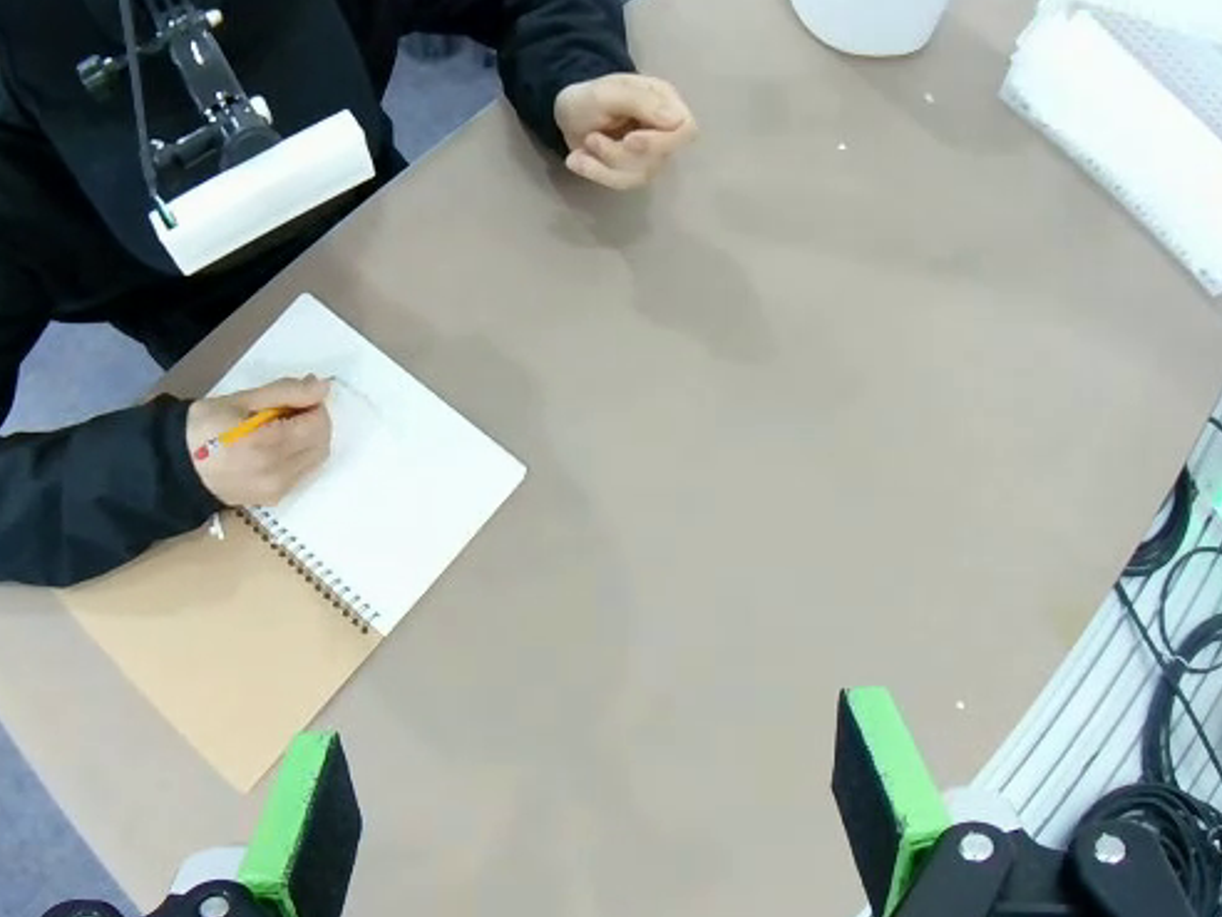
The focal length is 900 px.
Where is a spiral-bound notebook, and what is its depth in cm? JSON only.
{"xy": [237, 632], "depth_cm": 56.4}
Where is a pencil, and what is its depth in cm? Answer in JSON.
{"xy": [259, 421], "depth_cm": 52.7}
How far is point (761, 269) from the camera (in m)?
0.62
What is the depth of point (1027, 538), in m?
0.56
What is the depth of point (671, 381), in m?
0.60
